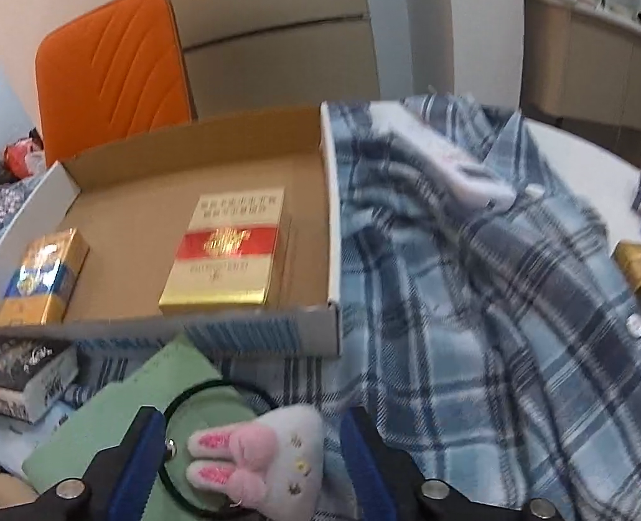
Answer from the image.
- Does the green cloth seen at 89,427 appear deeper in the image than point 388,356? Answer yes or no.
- no
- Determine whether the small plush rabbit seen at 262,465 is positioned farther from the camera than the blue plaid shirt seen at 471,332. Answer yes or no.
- no
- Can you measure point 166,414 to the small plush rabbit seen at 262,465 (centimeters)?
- approx. 4.5 cm
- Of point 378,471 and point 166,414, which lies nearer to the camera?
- point 378,471
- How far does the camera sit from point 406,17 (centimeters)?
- approx. 125.0 cm
